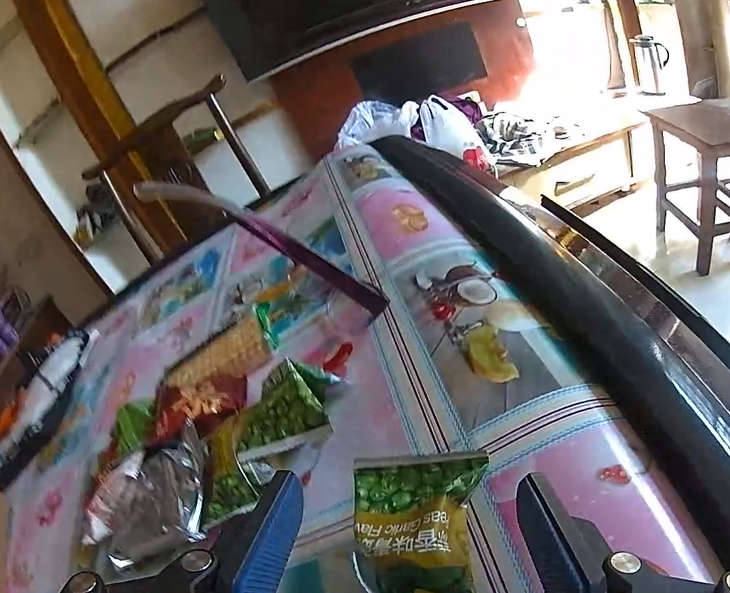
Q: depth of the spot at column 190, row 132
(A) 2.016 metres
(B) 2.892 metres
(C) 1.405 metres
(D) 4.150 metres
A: (C) 1.405 metres
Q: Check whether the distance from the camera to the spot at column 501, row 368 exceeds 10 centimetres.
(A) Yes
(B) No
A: (A) Yes
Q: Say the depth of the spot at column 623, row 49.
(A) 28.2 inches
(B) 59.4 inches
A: (B) 59.4 inches
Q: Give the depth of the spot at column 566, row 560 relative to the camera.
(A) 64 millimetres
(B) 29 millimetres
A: (A) 64 millimetres
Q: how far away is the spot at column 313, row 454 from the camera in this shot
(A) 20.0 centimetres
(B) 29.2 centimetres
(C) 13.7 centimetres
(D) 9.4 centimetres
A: (A) 20.0 centimetres
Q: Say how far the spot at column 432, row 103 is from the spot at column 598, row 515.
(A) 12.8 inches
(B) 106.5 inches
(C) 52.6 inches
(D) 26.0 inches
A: (C) 52.6 inches
